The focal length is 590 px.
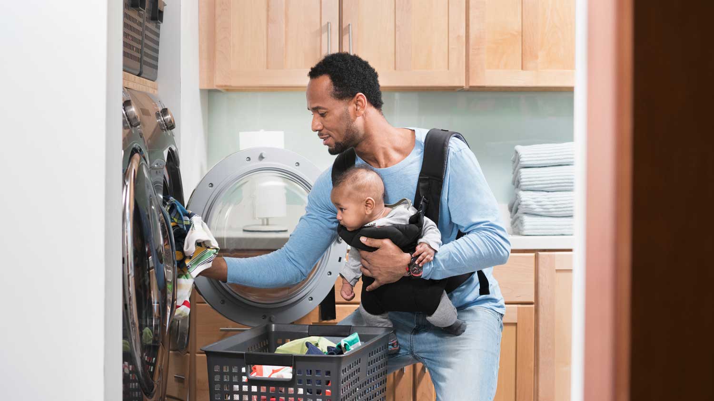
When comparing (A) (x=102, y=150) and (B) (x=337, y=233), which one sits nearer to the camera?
(A) (x=102, y=150)

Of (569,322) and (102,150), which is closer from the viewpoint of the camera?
(102,150)

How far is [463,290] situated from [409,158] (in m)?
0.42

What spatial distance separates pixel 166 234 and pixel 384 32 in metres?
1.46

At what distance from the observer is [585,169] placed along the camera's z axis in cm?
51

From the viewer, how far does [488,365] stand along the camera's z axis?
1.59 meters

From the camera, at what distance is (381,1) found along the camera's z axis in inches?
96.0

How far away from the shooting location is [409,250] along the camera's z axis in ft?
5.44

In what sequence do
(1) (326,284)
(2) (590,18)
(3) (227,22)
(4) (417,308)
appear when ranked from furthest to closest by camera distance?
1. (3) (227,22)
2. (1) (326,284)
3. (4) (417,308)
4. (2) (590,18)

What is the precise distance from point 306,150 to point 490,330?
147 centimetres

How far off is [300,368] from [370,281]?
0.53 m

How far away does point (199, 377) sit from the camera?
2250 millimetres

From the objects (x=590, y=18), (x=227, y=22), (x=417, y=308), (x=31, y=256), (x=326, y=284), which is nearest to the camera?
(x=590, y=18)

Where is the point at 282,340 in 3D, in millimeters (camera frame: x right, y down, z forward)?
(-199, 378, 1586)

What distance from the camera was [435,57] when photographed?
2459mm

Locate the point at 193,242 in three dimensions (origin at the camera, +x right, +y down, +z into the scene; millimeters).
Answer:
(-408, 105, 1465)

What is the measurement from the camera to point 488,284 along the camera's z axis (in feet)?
5.64

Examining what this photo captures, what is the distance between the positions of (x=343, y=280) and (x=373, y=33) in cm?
112

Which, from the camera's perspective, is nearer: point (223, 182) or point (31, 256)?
point (31, 256)

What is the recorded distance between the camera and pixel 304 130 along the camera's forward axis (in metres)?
2.84

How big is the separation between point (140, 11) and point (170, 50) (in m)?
0.35

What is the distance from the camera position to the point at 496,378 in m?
1.62

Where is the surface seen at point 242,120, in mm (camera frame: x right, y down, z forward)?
(-548, -382, 2818)
